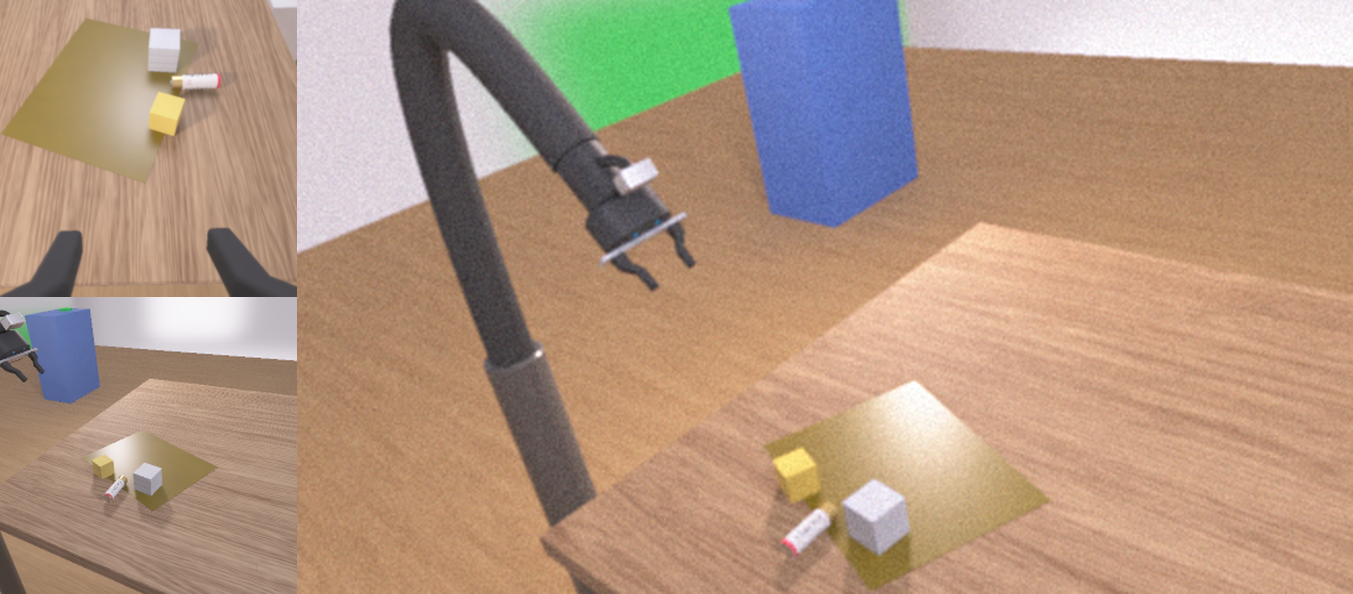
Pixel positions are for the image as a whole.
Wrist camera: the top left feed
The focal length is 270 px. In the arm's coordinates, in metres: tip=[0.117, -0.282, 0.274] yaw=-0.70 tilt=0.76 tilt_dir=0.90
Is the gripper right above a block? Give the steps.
Block: at (166, 113)
Going straight down, the gripper lands at: (140, 281)
Offset right in the image ≈ 0.039 m
Offset up in the image ≈ 0.188 m
Image right, in the arm's axes = (cos(yaw), sin(yaw)) = (cos(-0.70), sin(-0.70)) = (0.765, -0.644)
Image up, in the arm's axes = (-sin(yaw), cos(yaw)) = (0.644, 0.765)
Move = offset right × image right + offset up × image up = 0.039 × (0.765, -0.644) + 0.188 × (0.644, 0.765) = (0.151, 0.119) m
Target = tip + move = (0.117, -0.282) + (0.151, 0.119) = (0.268, -0.163) m
Distance to move = √(0.151² + 0.119²) = 0.192 m
Lined up (within 0.02 m)? 0.192 ≥ 0.02, so no
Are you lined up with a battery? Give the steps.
Battery: at (195, 82)
Going straight down, the gripper lands at: (140, 281)
Offset right in the image ≈ 0.089 m
Offset up in the image ≈ 0.257 m
Image right, in the arm's axes = (cos(yaw), sin(yaw)) = (cos(-0.70), sin(-0.70)) = (0.765, -0.644)
Image up, in the arm's axes = (-sin(yaw), cos(yaw)) = (0.644, 0.765)
Move = offset right × image right + offset up × image up = 0.089 × (0.765, -0.644) + 0.257 × (0.644, 0.765) = (0.234, 0.139) m
Target = tip + move = (0.117, -0.282) + (0.234, 0.139) = (0.351, -0.143) m
Distance to move = √(0.234² + 0.139²) = 0.272 m
Lined up (within 0.02 m)? 0.272 ≥ 0.02, so no
